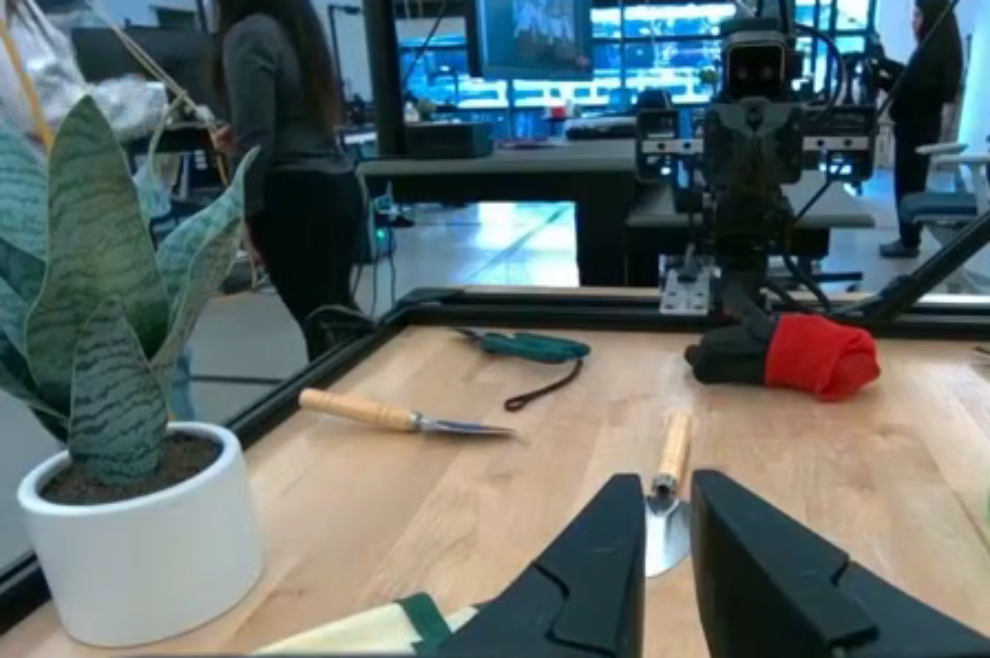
> Suppose the robot wants the trowel seen at (668, 475) dead centre in its view. Should it rotate the camera left or right?
Right
> If the photo were flipped vertically, which side would the trowel seen at (668, 475) be on, left or right?
Right
